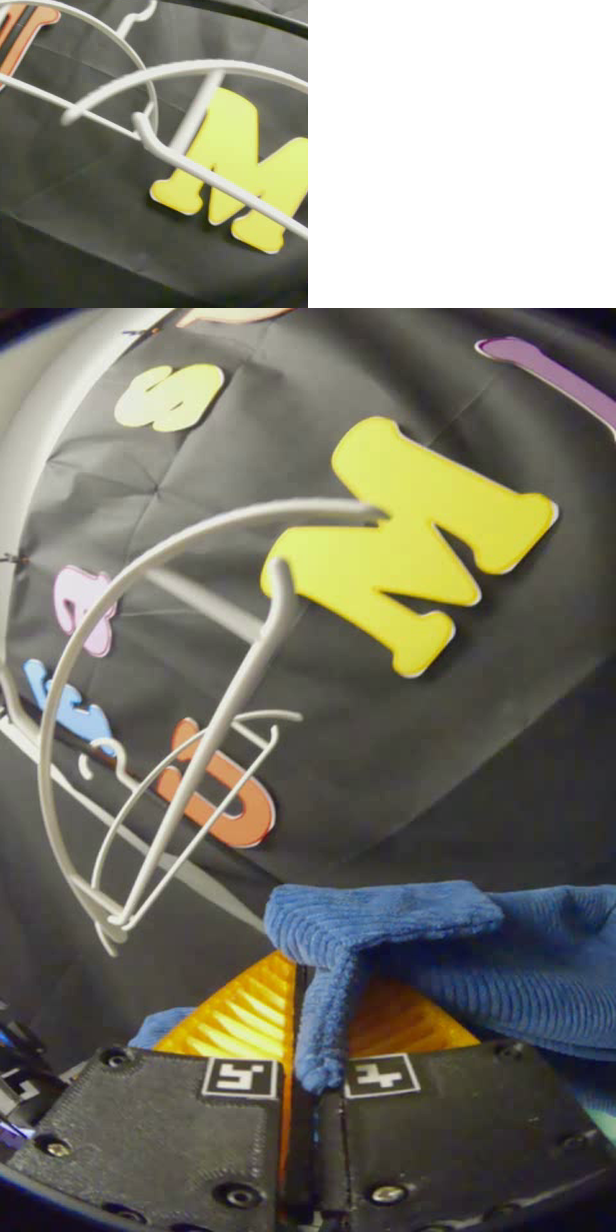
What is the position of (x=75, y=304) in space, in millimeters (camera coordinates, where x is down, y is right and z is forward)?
(379, -164, 621)

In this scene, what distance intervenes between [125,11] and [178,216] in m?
0.488

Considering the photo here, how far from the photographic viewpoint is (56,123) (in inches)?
23.12

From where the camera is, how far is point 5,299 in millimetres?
603

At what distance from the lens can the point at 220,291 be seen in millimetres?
654

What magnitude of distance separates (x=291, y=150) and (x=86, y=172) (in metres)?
0.422

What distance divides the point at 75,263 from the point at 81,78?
1.405ft

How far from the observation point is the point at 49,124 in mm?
586

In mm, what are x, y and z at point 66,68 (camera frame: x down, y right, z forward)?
(-196, -162, 597)

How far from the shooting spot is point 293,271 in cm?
66.1

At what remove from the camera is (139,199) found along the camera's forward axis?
0.614m

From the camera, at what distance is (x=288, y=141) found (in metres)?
0.638

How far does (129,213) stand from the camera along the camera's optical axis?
613 mm

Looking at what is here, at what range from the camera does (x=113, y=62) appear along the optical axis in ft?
1.976

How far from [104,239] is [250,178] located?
326mm

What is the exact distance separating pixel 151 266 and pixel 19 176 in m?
0.344

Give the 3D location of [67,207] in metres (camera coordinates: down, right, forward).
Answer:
(0.118, -0.168, 0.599)

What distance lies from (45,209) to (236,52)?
542 millimetres
